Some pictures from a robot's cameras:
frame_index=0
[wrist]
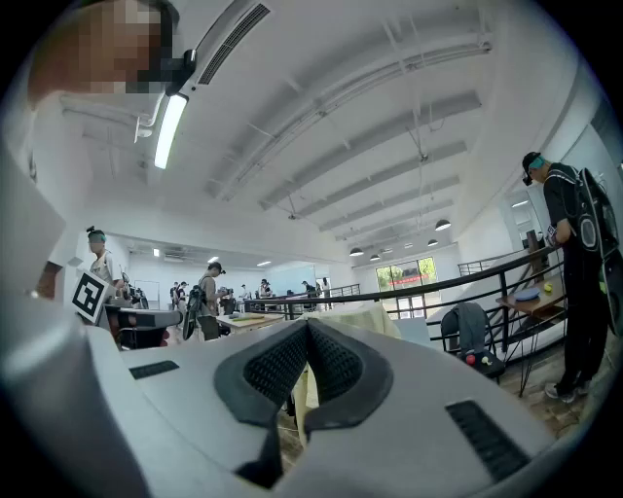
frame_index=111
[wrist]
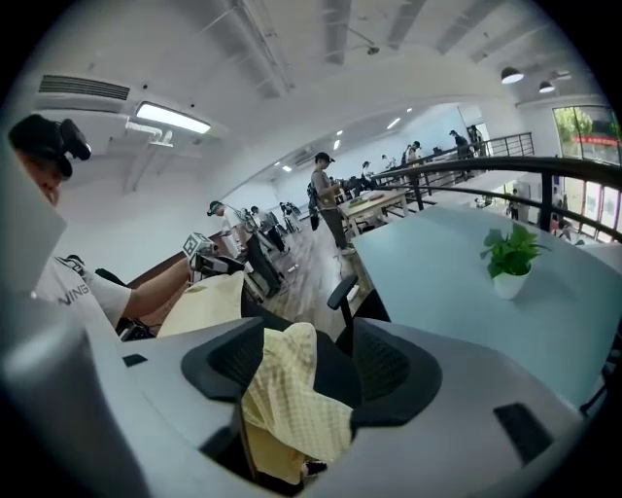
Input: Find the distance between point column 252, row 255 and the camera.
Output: 2.10 m
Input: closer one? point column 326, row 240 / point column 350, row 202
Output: point column 350, row 202
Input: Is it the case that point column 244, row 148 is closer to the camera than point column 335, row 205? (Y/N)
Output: N
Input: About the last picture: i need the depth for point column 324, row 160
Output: 2.22 m
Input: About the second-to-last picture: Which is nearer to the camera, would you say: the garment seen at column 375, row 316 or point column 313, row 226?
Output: the garment seen at column 375, row 316
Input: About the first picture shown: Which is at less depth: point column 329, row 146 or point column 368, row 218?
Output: point column 329, row 146
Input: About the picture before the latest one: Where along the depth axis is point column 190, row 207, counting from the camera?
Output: 2.56 m
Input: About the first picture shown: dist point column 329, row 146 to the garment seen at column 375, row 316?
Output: 3.09 m
